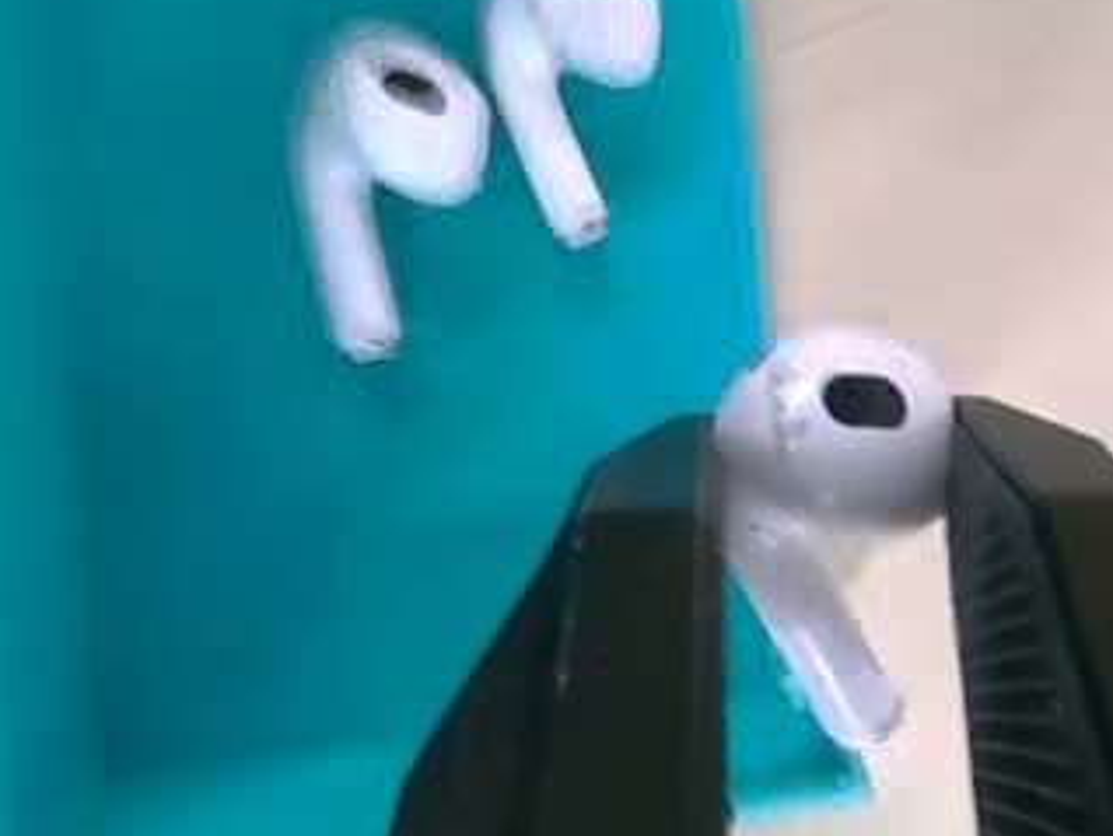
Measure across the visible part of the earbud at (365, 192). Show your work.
Actual size ≈ 3.2 cm
Edges: (319, 280), (438, 54)
Apparent size = sqrt((438 - 319)^2 + (280 - 54)^2) = 255 px
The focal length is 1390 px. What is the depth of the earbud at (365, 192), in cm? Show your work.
Depth = focal length * actual size / apparent size = 1390 * 3.2 / 255 = 17.4 cm
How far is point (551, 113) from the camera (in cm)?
18.1
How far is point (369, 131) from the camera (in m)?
0.171
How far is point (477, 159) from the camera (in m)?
0.178
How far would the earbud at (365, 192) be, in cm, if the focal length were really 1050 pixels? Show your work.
Depth = focal length * actual size / apparent size = 1050 * 3.2 / 255 = 13.2 cm
